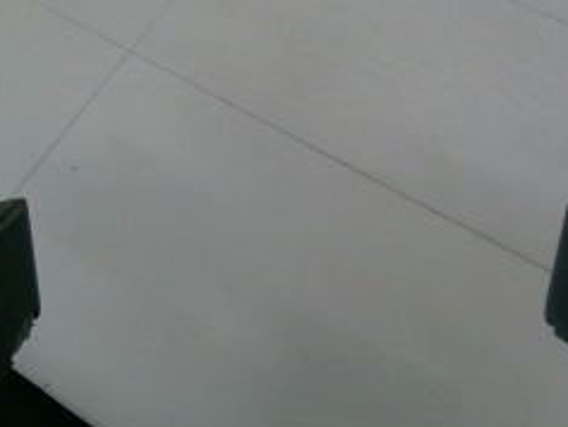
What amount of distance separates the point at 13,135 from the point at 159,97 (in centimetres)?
5.3

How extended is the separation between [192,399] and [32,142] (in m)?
0.103

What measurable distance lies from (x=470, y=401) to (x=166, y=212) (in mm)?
108

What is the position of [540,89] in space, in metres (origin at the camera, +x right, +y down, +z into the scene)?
(0.091, -0.044, 0.190)

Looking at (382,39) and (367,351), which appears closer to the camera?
(367,351)

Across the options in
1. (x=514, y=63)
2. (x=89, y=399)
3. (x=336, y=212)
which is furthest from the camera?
(x=514, y=63)

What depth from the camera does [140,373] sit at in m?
0.154

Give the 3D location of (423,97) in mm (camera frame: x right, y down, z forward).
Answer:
(49, -41, 188)

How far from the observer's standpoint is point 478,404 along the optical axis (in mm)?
156

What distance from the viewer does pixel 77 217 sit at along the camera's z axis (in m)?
0.168

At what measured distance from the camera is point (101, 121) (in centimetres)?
18.0

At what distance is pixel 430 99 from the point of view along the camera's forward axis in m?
0.188

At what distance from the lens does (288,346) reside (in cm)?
15.9

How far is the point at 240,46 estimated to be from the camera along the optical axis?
0.192 m

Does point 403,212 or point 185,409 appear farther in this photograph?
point 403,212

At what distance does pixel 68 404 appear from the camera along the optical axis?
150 millimetres

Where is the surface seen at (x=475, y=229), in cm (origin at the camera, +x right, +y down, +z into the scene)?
(6.1, 0.5, 17.3)

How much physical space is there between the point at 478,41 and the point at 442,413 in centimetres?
13.0

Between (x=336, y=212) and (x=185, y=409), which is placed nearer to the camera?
(x=185, y=409)

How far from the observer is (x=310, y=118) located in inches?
7.22

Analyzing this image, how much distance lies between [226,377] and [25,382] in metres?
0.060

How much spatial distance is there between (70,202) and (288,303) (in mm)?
79

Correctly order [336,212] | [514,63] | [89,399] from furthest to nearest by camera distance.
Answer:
[514,63]
[336,212]
[89,399]
